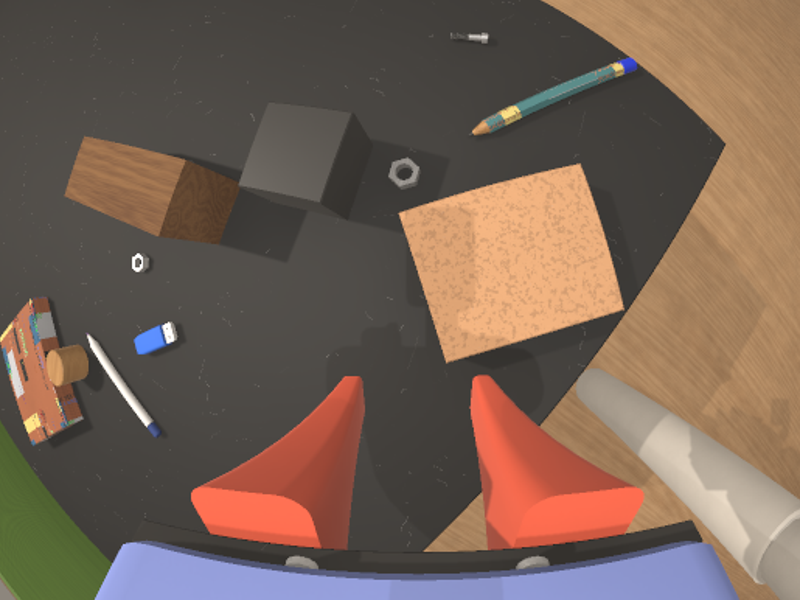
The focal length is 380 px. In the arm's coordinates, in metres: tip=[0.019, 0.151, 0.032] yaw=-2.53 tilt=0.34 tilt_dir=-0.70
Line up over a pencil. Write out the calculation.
Pencil: pixel (553, 95)
Going straight down, the gripper lands at: (436, 337)
Error right in the picture ~ 0.074 m
Error up in the picture ~ 0.152 m
Picture right, in the arm's axes = (cos(yaw), sin(yaw)) = (cos(-2.53), sin(-2.53)) = (-0.819, -0.574)
Picture up, in the arm's axes = (-sin(yaw), cos(yaw)) = (0.574, -0.819)
Move = error right * picture right + error up * picture up = 0.074 * (-0.819, -0.574) + 0.152 * (0.574, -0.819) = (0.027, -0.167) m
Goal = tip + move = (0.019, 0.151) + (0.027, -0.167) = (0.046, -0.016) m
Length of the move = sqrt(0.027**2 + (-0.167)**2) = 0.169 m
Lined up before moving (within 0.02 m)? 0.169 >= 0.02, so no
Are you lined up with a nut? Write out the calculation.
Nut: pixel (401, 165)
Going straight down, the gripper lands at: (436, 337)
Error right in the picture ~ -0.019 m
Error up in the picture ~ 0.103 m
Picture right, in the arm's axes = (cos(yaw), sin(yaw)) = (cos(-2.53), sin(-2.53)) = (-0.819, -0.574)
Picture up, in the arm's axes = (-sin(yaw), cos(yaw)) = (0.574, -0.819)
Move = error right * picture right + error up * picture up = -0.019 * (-0.819, -0.574) + 0.103 * (0.574, -0.819) = (0.075, -0.073) m
Goal = tip + move = (0.019, 0.151) + (0.075, -0.073) = (0.094, 0.078) m
Length of the move = sqrt(0.075**2 + (-0.073)**2) = 0.105 m
Lined up (within 0.02 m)? 0.105 >= 0.02, so no
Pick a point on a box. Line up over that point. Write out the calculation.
Box: pixel (513, 261)
Going straight down, the gripper lands at: (436, 337)
Error right in the picture ~ 0.041 m
Error up in the picture ~ 0.043 m
Picture right, in the arm's axes = (cos(yaw), sin(yaw)) = (cos(-2.53), sin(-2.53)) = (-0.819, -0.574)
Picture up, in the arm's axes = (-sin(yaw), cos(yaw)) = (0.574, -0.819)
Move = error right * picture right + error up * picture up = 0.041 * (-0.819, -0.574) + 0.043 * (0.574, -0.819) = (-0.009, -0.059) m
Goal = tip + move = (0.019, 0.151) + (-0.009, -0.059) = (0.010, 0.092) m
Length of the move = sqrt((-0.009)**2 + (-0.059)**2) = 0.060 m
Lined up before moving (within 0.02 m)? 0.060 >= 0.02, so no
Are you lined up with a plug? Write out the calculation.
Plug: pixel (156, 338)
Going straight down, the gripper lands at: (436, 337)
Error right in the picture ~ -0.202 m
Error up in the picture ~ 0.001 m
Picture right, in the arm's axes = (cos(yaw), sin(yaw)) = (cos(-2.53), sin(-2.53)) = (-0.819, -0.574)
Picture up, in the arm's axes = (-sin(yaw), cos(yaw)) = (0.574, -0.819)
Move = error right * picture right + error up * picture up = -0.202 * (-0.819, -0.574) + 0.001 * (0.574, -0.819) = (0.166, 0.115) m
Goal = tip + move = (0.019, 0.151) + (0.166, 0.115) = (0.185, 0.266) m
Length of the move = sqrt(0.166**2 + 0.115**2) = 0.202 m
Lined up (within 0.02 m)? 0.202 >= 0.02, so no
